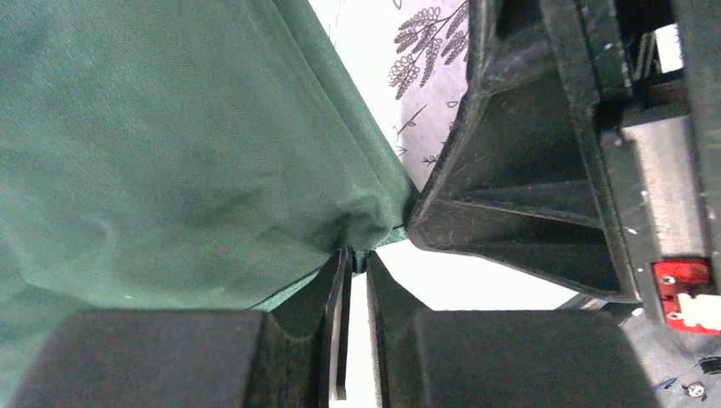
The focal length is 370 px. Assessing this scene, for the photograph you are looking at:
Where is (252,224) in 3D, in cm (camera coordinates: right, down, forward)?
(-4.3, 0.7, 14.3)

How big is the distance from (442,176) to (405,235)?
0.045 m

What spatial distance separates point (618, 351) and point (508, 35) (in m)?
0.065

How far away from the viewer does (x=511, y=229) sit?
0.120m

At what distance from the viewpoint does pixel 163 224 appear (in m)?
0.136

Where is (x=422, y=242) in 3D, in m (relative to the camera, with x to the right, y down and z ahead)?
(0.024, 0.013, 0.142)

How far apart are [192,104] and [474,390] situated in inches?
5.00

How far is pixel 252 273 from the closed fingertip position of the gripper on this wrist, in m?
0.043

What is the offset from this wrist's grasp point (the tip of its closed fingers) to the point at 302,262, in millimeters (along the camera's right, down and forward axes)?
(-23, 4, 3)

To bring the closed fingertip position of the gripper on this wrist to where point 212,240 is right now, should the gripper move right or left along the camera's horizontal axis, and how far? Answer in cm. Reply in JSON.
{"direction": "left", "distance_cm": 5.6}

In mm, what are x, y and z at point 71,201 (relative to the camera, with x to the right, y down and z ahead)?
(-102, -2, 127)

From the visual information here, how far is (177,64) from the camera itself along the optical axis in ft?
0.391

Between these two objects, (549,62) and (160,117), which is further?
(160,117)

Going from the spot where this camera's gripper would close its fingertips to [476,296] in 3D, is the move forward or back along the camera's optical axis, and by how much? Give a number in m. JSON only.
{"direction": "forward", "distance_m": 0.028}

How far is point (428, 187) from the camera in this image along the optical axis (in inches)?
4.85

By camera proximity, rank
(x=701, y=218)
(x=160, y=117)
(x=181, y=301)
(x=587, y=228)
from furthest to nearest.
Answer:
(x=181, y=301)
(x=160, y=117)
(x=587, y=228)
(x=701, y=218)

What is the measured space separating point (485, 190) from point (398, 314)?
2.03 inches

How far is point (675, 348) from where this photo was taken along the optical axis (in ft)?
0.681

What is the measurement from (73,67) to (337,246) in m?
0.108

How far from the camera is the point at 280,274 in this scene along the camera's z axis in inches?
6.00

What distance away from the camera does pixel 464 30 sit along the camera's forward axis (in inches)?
5.24

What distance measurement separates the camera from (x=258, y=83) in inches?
4.95

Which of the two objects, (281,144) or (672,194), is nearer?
(672,194)

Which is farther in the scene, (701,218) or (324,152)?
(324,152)

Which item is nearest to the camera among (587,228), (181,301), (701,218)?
(701,218)

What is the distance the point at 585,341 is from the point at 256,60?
0.403ft

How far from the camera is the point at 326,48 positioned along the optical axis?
12.7cm
